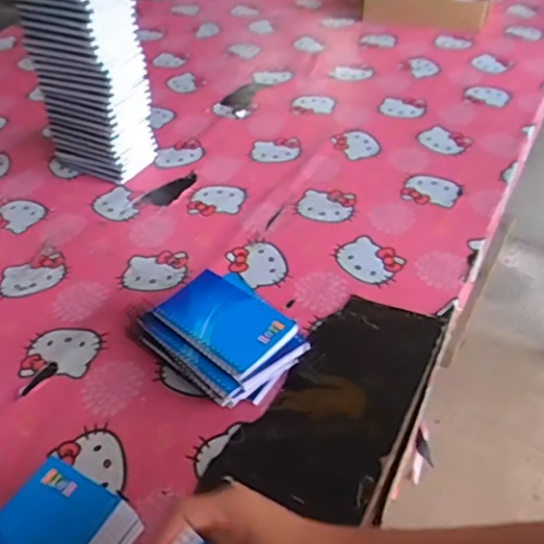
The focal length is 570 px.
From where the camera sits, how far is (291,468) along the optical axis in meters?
0.53

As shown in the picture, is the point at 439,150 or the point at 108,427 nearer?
the point at 108,427

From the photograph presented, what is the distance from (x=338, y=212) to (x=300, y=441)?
360 mm

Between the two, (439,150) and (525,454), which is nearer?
(439,150)

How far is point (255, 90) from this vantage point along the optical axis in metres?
1.11

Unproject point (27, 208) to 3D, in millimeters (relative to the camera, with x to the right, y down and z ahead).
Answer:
(-365, -95, 837)

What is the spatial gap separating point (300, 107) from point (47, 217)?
1.621 feet

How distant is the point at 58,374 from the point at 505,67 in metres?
1.09

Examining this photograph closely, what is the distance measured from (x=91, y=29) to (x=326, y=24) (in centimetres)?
80.2

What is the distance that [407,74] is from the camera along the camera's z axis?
3.756 feet

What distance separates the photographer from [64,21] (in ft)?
2.36

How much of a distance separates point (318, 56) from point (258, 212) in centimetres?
64.3

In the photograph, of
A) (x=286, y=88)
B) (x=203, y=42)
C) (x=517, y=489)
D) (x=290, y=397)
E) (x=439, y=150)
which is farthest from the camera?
(x=517, y=489)

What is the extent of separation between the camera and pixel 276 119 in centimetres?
101.1

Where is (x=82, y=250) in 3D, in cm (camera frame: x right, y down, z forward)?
(-25.4, -2.8, 75.4)

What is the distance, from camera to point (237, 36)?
4.416 feet

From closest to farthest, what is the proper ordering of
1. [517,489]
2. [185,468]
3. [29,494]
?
[29,494] → [185,468] → [517,489]

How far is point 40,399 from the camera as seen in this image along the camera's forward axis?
23.18 inches

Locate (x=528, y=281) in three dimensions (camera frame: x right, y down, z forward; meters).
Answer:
(0.901, 0.034, 2.025)

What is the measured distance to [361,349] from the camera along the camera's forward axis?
2.017ft

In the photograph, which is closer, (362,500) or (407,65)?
(362,500)

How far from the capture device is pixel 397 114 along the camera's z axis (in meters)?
1.04

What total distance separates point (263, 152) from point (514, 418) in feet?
3.72
